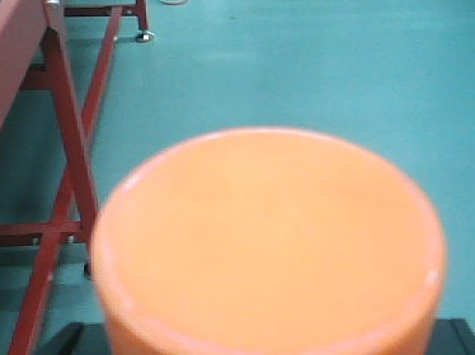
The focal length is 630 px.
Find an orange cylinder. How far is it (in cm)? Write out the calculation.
Position in the image: (268, 260)
Edges: (107, 321), (432, 321)
Size in pixels = 432 - 107 = 325 px
True size ≈ 4.2 cm
Distance = focal length · true size / size in pixels = 630 · 4.2 / 325 = 8.1 cm
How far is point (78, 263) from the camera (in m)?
1.609
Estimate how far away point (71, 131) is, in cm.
136.4
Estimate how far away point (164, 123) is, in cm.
212.4
